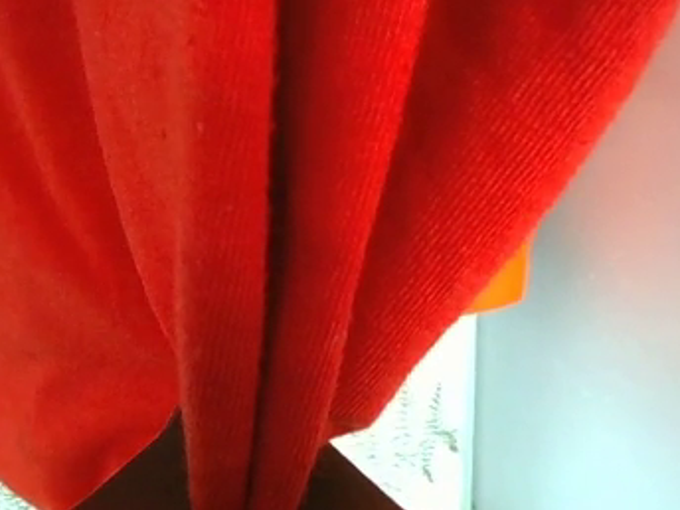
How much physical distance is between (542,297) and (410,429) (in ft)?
0.285

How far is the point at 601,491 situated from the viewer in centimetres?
36.5

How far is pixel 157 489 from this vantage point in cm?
8.5

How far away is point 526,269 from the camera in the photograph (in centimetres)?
35.2

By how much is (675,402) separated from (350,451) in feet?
0.446

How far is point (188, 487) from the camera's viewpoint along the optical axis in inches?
3.35

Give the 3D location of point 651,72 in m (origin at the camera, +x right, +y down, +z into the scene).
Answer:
(0.112, -0.066, 0.298)

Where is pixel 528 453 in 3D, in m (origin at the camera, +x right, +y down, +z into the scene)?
(0.095, 0.101, 0.401)

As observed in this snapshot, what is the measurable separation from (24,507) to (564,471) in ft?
0.818

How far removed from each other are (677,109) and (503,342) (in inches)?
5.80

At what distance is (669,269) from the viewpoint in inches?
12.17

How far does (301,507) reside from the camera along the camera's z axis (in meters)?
0.081

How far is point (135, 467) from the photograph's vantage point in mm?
92

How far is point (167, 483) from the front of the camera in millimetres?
87

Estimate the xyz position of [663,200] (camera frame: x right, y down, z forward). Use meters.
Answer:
(0.120, -0.020, 0.305)

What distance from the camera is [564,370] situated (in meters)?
0.368
